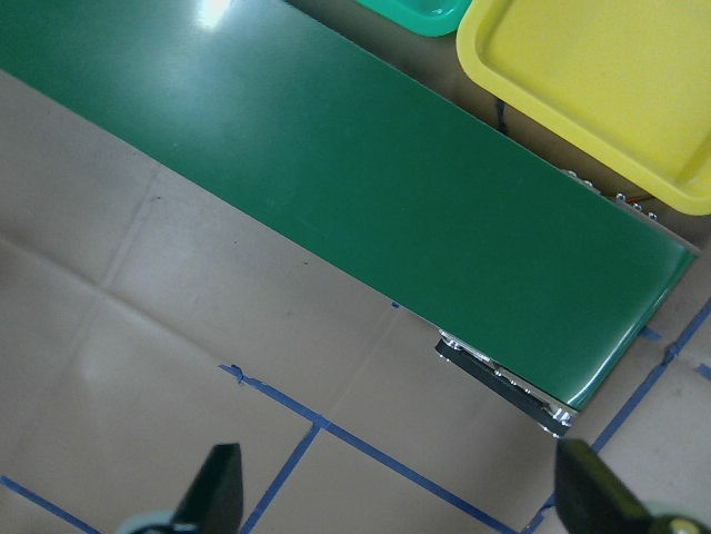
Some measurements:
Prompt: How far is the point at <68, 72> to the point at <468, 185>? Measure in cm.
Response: Just about 31.1 cm.

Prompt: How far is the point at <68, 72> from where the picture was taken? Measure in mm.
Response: Depth: 382 mm.

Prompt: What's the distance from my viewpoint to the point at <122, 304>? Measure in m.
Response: Somewhere near 0.494 m.

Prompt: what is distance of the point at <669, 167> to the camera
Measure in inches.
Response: That's 17.3 in.

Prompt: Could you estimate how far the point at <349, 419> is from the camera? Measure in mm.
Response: Roughly 503 mm.

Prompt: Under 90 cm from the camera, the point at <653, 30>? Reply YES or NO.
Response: YES

